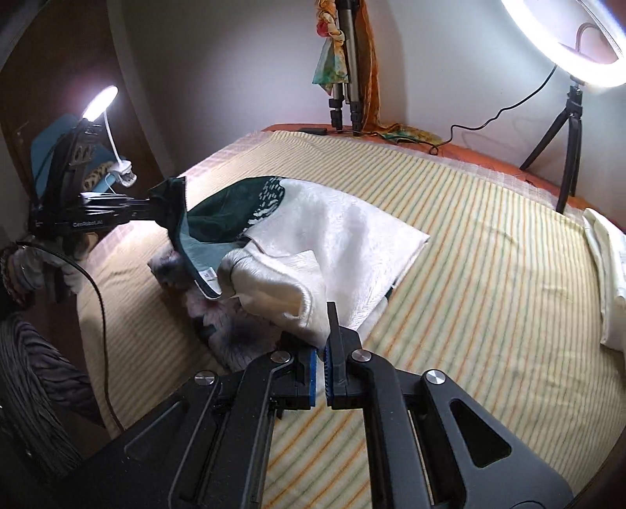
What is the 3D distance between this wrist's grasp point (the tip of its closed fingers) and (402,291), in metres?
0.089

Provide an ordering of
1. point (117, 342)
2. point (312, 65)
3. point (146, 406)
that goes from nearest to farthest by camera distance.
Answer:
1. point (146, 406)
2. point (117, 342)
3. point (312, 65)

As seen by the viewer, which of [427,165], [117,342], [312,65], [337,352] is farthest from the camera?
[312,65]

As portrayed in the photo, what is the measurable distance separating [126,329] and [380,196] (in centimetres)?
34.0

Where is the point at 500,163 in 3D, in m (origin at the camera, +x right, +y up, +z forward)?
(0.315, 0.147, 0.300)

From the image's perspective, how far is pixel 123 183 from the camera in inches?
20.85

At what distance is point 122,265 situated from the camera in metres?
0.288

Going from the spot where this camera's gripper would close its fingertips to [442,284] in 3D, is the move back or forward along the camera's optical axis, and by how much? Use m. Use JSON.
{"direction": "forward", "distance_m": 0.053}

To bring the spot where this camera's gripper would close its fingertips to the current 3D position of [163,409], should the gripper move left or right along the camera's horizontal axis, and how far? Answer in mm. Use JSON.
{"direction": "left", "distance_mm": 45}

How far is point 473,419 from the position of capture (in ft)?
0.147

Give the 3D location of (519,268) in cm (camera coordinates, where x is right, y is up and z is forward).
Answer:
(19.7, -1.7, 17.0)

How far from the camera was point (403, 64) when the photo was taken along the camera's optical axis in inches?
12.66

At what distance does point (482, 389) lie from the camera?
4.48 inches

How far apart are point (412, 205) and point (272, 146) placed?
316mm

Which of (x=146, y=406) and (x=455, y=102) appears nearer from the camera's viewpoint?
(x=146, y=406)

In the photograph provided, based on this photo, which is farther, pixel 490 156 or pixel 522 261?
pixel 490 156

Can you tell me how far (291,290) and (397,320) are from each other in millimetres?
109

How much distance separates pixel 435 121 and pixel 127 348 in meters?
0.574

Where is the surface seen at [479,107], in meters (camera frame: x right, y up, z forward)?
(0.278, 0.241, 0.284)

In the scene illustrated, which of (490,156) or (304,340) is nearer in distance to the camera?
(304,340)

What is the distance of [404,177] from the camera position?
295 mm

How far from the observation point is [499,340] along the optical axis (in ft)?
0.443

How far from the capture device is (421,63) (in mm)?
300

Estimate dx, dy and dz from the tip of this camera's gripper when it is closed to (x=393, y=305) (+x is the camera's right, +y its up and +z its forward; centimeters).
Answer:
(5.9, -0.6, 4.9)

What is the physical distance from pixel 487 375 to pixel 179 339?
25.8 centimetres

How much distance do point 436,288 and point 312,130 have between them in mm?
417

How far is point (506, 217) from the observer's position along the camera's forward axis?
217 mm
